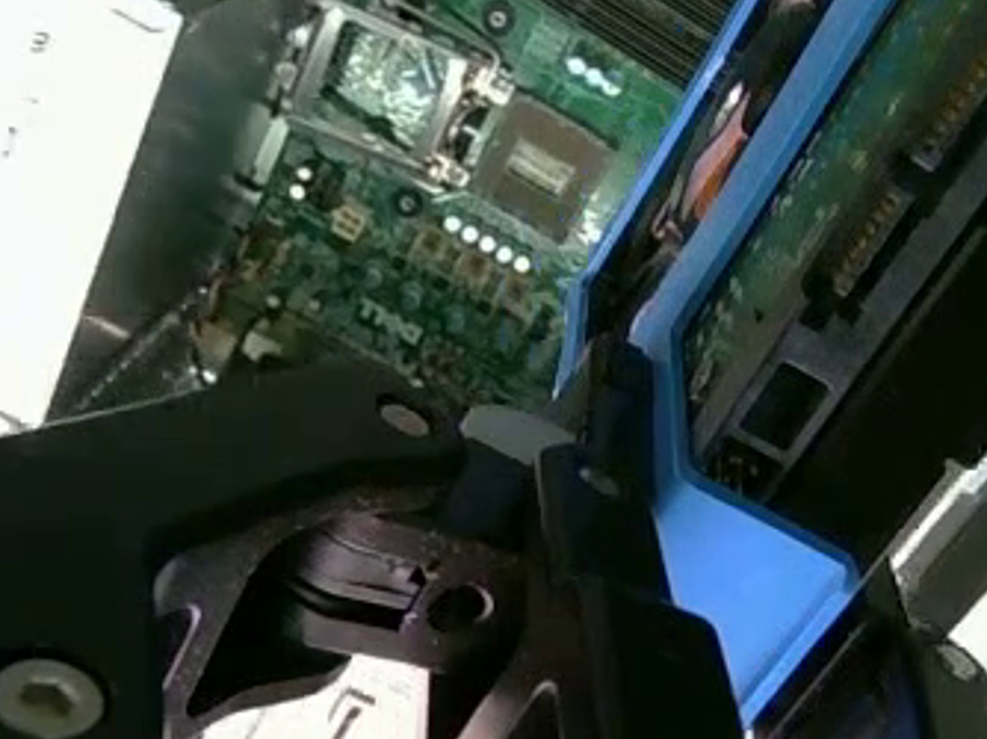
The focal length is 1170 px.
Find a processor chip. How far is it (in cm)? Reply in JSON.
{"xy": [539, 169], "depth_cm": 42.8}
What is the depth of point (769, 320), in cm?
13.7
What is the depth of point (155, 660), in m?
0.07
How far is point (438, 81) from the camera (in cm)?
41.3
